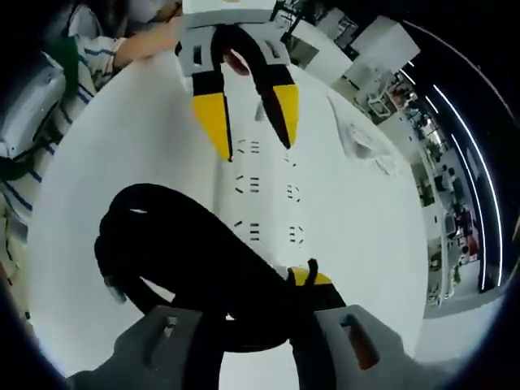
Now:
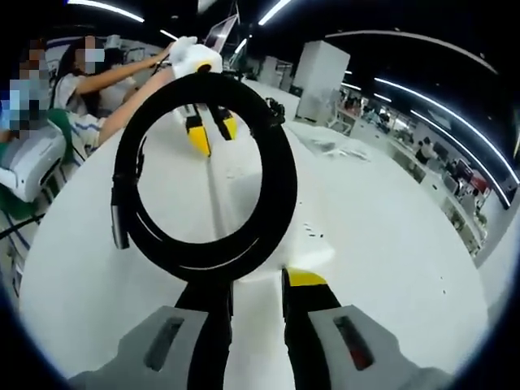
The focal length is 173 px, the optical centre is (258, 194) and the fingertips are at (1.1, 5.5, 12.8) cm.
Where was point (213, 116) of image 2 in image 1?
[254, 74]
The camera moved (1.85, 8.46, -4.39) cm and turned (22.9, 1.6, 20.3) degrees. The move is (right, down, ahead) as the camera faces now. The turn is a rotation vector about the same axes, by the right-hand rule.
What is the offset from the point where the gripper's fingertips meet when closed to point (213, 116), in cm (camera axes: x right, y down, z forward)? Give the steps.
Match in image 1: (254, 74)
Lens distortion: large, but it mostly cancels out here
With the camera's turn undone = (254, 74) rotated by (-22.9, -1.6, -20.3) degrees = (226, 164)
Shift in y = 164 - 116 = 48 px
Pixels from centre = 164 - 194 = -30 px
Depth = (focal length · move down - pixels from centre · move ahead) / shift = (173 · 8.46 - (-30) · (-4.39)) / 48 = (1463.58 - 131.7) / 48 = 1331.88 / 48 = 27.7 cm
Right of the camera ≈ -8.0 cm
Down from the camera ≈ -13.9 cm
From the fingertips = (right, down, depth) - fingertips = (-8.0, -13.9, 27.7) - (1.1, 5.5, 12.8) = (-9.1, -19.4, 14.9) cm
Would the fingertips close on that exact spot? no
